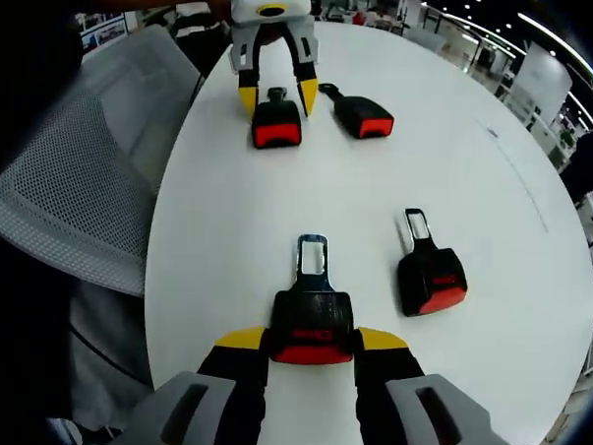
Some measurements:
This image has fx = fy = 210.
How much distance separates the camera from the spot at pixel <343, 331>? 104 millimetres
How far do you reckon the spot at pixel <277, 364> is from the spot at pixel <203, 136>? 262 millimetres
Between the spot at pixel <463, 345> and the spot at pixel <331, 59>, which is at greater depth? The spot at pixel <331, 59>
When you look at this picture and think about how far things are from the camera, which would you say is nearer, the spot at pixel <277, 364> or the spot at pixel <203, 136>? The spot at pixel <277, 364>
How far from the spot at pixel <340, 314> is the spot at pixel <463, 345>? 131 millimetres
